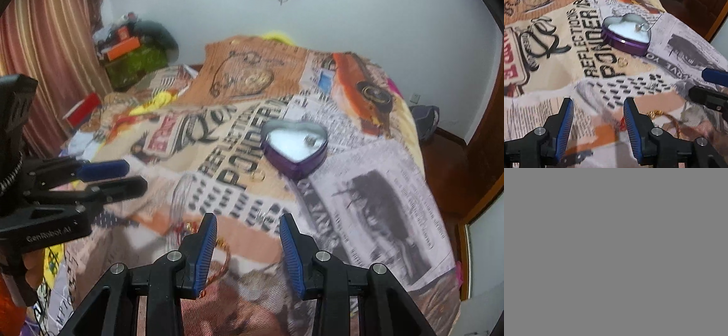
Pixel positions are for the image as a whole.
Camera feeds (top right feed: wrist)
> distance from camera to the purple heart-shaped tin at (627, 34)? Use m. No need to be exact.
Roughly 0.28 m
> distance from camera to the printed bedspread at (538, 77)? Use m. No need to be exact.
Roughly 0.24 m
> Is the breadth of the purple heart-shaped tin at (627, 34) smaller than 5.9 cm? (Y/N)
N
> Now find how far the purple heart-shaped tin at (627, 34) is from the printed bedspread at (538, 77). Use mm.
Roughly 177 mm
